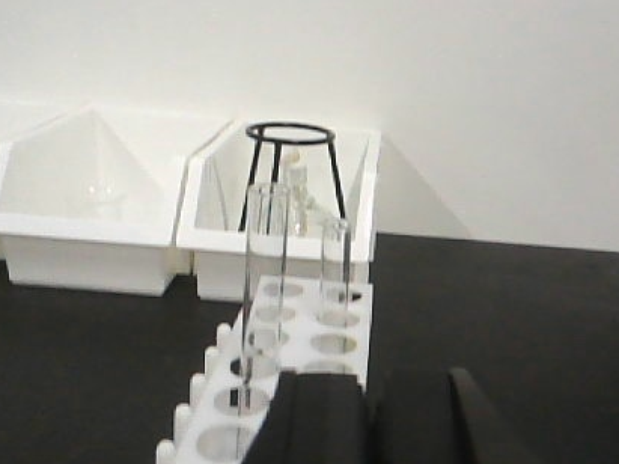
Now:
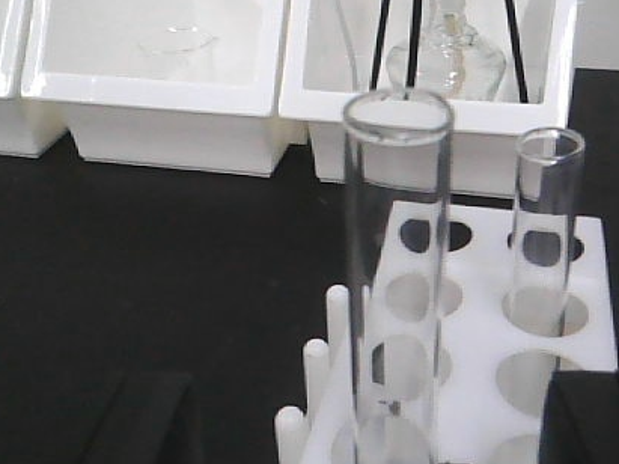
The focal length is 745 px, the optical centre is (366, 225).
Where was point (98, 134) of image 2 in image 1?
[29, 262]
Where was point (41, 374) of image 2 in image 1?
[0, 408]
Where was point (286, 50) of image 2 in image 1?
[183, 202]
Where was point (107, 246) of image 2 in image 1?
[39, 335]
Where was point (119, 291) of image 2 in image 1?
[52, 361]
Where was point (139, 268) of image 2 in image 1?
[65, 348]
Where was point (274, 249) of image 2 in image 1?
[167, 337]
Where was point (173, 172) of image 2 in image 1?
[86, 290]
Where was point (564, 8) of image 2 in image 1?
[367, 184]
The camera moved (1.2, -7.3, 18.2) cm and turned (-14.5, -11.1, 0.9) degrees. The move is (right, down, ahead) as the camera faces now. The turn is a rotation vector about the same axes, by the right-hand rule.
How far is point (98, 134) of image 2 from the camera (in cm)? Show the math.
In image 1: (29, 262)
Lens distortion: small
Without the rotation = (29, 262) rotated by (14.5, 11.1, -0.9) degrees = (186, 79)
Parallax in x = 186 - 98 = 88 px
Pixels from centre = 186 - 366 = -180 px
Depth = (focal length * move right - pixels from centre * move ahead) / parallax = (745 * 1.2 - (-180) * 18.2) / 88 = (894 - (-3276)) / 88 = 4170 / 88 = 47.4 cm
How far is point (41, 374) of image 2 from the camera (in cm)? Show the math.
In image 1: (0, 408)
Lens distortion: small
Without the rotation = (0, 408) rotated by (14.5, 11.1, -0.9) degrees = (175, 214)
Parallax in y = 214 - 374 = -160 px
Pixels from centre = 214 - 225 = -11 px
Depth = (focal length * move down - pixels from centre * move ahead) / parallax = (745 * (-7.3) - (-11) * 18.2) / (-160) = (-5438.5 - (-200.2)) / (-160) = -5238.3 / (-160) = 32.7 cm
